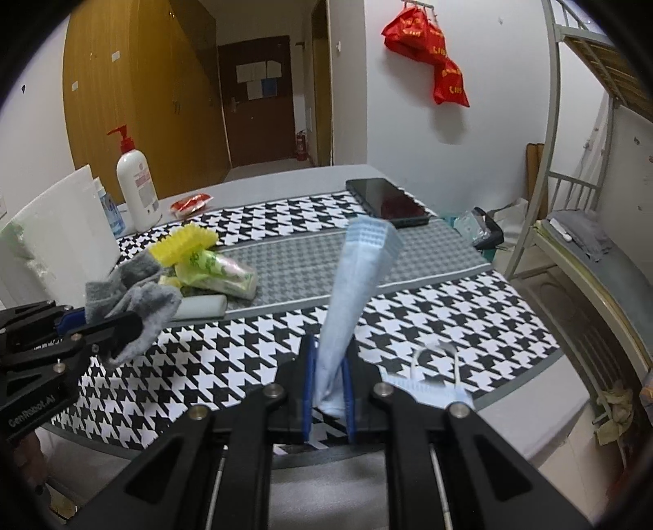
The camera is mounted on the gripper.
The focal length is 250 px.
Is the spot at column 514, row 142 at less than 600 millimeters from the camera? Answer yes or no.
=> No
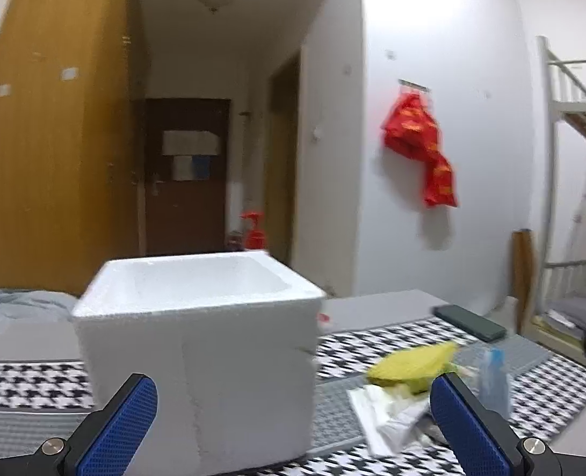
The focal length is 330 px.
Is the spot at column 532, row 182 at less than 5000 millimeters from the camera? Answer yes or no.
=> Yes
